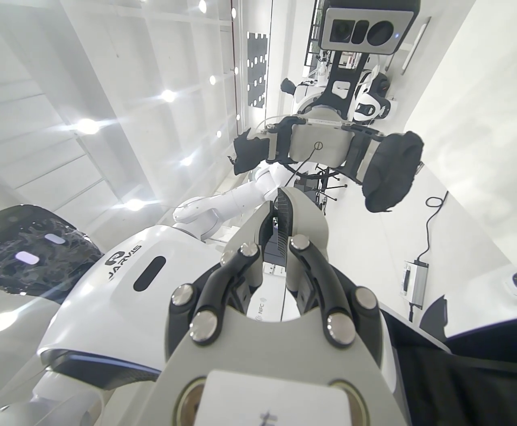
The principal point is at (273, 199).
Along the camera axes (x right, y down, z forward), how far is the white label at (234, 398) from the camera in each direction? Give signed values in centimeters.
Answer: [-1.0, 5.2, 4.7]
